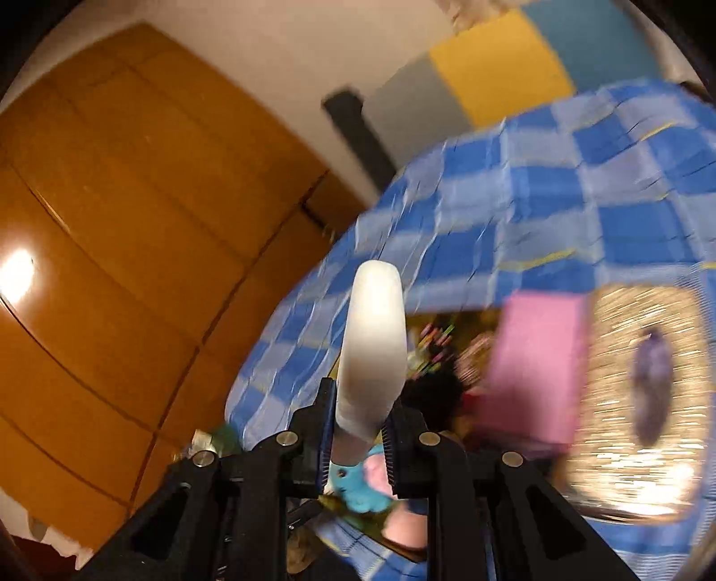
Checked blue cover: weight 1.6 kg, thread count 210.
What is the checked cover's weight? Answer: 1.6 kg
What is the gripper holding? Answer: It is holding a smooth white object with a rounded end.
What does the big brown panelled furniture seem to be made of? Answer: It seems to be made of wood.
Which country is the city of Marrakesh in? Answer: Marrakesh is in Morocco.
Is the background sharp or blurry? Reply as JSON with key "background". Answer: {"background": "blurry"}
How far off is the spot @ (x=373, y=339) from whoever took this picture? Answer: 7.6 centimetres.
